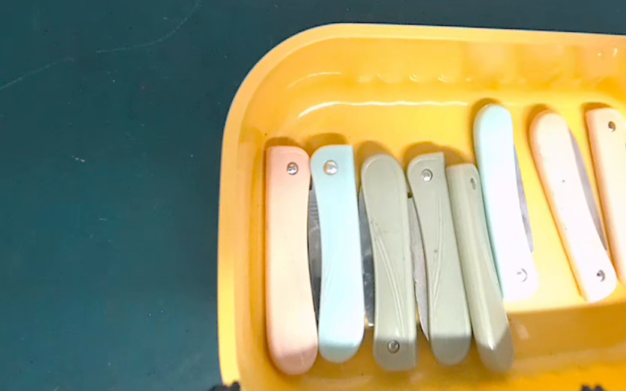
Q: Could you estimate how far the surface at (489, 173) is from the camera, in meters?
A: 0.251
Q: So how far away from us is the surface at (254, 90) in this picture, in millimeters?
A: 198
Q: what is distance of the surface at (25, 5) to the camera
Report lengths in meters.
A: 0.261
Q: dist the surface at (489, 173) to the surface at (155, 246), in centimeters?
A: 16.5
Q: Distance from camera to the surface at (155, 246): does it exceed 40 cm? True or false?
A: false
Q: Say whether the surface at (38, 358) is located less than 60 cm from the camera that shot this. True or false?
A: true
